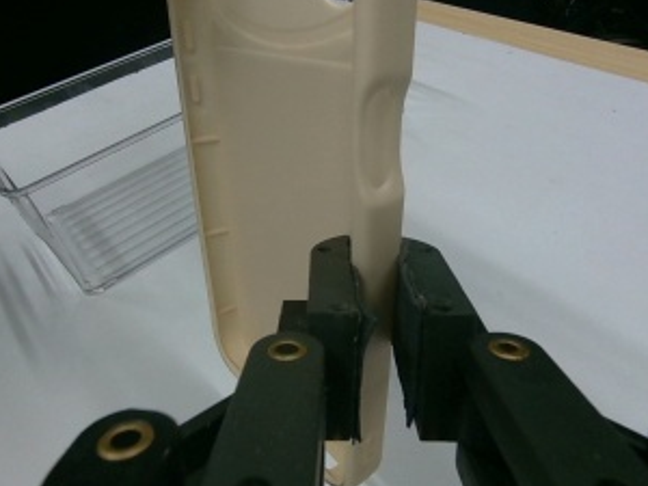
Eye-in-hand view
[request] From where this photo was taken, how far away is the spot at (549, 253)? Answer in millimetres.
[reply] About 237 millimeters
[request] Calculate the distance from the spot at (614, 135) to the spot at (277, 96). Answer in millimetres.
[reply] About 285 millimeters
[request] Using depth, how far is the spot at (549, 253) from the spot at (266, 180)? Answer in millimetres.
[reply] About 181 millimeters
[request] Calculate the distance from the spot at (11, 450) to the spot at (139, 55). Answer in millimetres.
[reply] About 229 millimeters
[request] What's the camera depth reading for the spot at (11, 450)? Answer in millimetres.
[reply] About 199 millimeters
